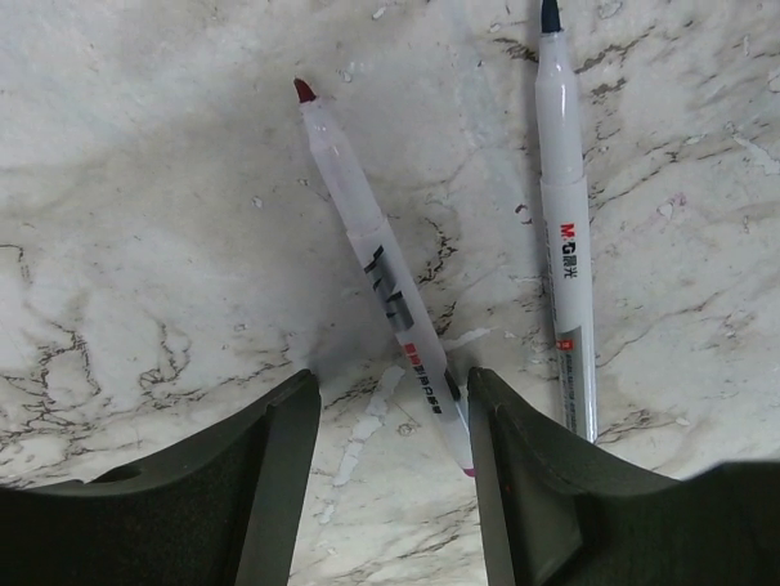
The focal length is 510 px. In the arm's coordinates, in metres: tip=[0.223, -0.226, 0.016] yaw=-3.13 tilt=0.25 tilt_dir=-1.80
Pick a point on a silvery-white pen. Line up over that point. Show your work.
Silvery-white pen: at (370, 235)
Spot straight below the gripper: (392, 373)
Gap right in the image ≈ -0.004 m
Gap up in the image ≈ 0.048 m
Image right, in the arm's axes = (cos(yaw), sin(yaw)) = (cos(-3.13), sin(-3.13)) = (-1.000, -0.012)
Image up, in the arm's axes = (-sin(yaw), cos(yaw)) = (0.012, -1.000)
Move = gap right × image right + gap up × image up = -0.004 × (-1.000, -0.012) + 0.048 × (0.012, -1.000) = (0.005, -0.048) m
New position = tip + move = (0.223, -0.226) + (0.005, -0.048) = (0.228, -0.274) m
Distance to move = √(0.005² + (-0.048)²) = 0.048 m
Already lined up (within 0.02 m)? 0.048 ≥ 0.02, so no
